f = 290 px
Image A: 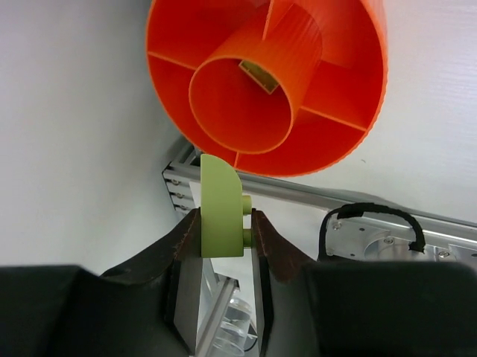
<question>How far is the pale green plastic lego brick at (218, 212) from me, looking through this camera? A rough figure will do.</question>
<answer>About 13cm.</answer>
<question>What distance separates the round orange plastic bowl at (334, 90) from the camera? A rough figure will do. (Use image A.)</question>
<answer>About 19cm.</answer>
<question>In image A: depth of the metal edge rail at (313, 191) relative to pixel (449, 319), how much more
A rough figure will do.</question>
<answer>About 33cm.</answer>
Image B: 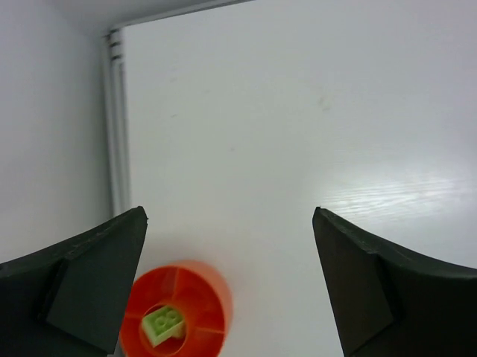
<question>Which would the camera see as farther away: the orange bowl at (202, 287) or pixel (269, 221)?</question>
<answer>Pixel (269, 221).</answer>
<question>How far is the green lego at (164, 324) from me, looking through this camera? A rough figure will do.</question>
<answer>About 35cm.</answer>
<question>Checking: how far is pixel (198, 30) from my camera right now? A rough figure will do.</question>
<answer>About 54cm.</answer>
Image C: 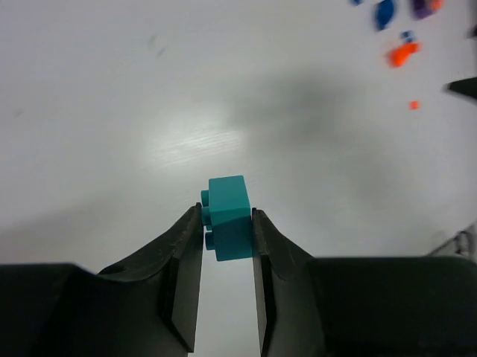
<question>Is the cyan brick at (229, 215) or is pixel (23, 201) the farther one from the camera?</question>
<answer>Pixel (23, 201).</answer>
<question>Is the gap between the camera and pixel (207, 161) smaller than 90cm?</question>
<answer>Yes.</answer>
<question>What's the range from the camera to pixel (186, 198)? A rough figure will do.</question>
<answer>About 38cm.</answer>
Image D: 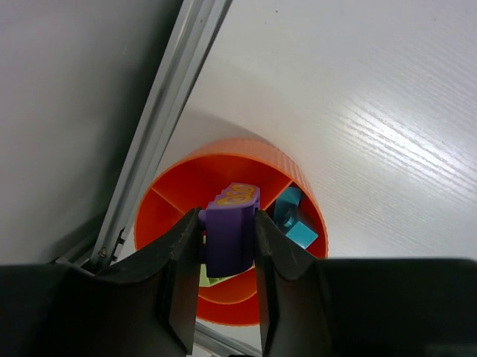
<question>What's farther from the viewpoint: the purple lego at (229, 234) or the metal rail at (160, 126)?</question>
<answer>The metal rail.</answer>
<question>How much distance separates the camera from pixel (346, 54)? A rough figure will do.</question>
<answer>About 25cm.</answer>
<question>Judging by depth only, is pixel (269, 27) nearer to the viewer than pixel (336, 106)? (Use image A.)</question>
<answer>Yes.</answer>
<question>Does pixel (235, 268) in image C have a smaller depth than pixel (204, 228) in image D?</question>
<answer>No.</answer>
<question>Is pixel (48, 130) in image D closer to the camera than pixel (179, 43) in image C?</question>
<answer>Yes.</answer>
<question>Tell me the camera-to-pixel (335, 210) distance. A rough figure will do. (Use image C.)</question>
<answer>About 49cm.</answer>
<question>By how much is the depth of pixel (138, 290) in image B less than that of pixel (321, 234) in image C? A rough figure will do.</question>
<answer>7cm.</answer>
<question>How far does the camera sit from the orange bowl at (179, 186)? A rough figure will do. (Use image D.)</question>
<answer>About 23cm.</answer>
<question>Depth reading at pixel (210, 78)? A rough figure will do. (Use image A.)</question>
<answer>About 18cm.</answer>
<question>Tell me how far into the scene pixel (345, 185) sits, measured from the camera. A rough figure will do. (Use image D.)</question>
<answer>About 29cm.</answer>
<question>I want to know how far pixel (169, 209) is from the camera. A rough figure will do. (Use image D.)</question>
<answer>About 26cm.</answer>
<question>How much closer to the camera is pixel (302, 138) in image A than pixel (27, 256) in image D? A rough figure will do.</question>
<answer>12cm.</answer>
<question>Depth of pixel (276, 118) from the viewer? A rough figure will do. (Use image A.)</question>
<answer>About 19cm.</answer>
